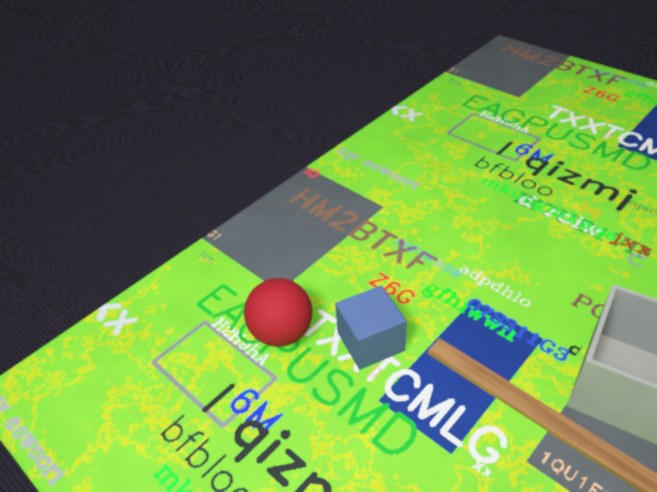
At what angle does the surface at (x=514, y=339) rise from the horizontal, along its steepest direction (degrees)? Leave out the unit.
0
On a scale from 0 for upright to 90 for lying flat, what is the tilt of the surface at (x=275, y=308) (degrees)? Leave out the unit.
56
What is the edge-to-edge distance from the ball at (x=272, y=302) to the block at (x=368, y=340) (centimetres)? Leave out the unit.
1.8
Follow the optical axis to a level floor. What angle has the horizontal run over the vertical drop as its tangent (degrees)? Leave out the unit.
46
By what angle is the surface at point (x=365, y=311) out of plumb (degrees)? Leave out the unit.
90
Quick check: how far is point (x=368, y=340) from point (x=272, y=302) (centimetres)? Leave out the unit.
7.3
